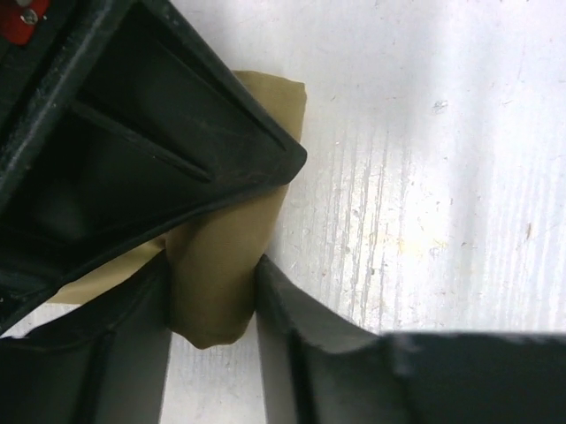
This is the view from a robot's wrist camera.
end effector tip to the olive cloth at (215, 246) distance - 1.1 in
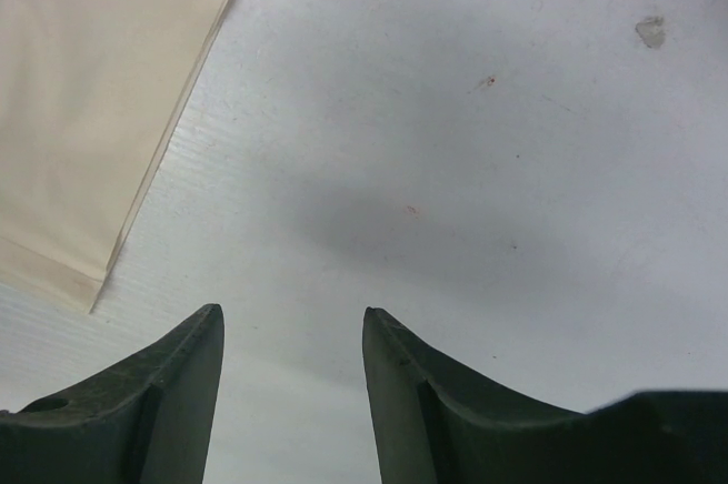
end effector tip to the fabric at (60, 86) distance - 4.5 in
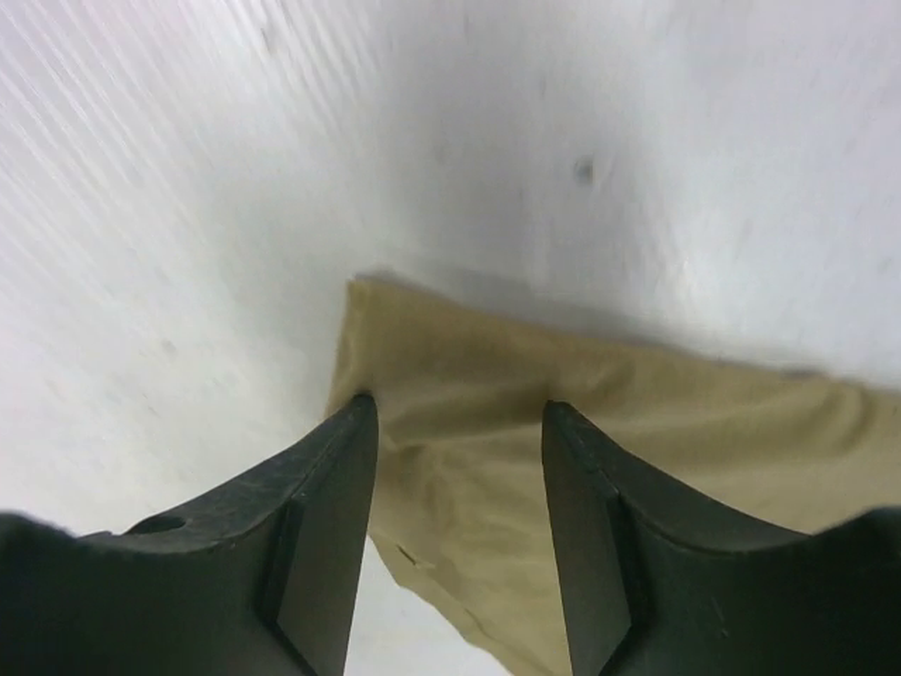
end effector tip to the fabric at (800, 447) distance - 3.7 in
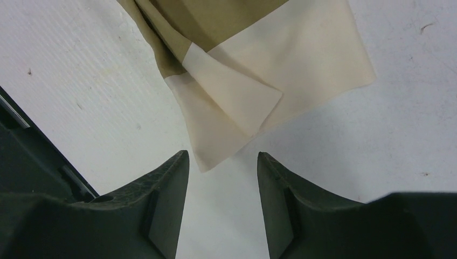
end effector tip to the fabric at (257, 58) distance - 3.0 in
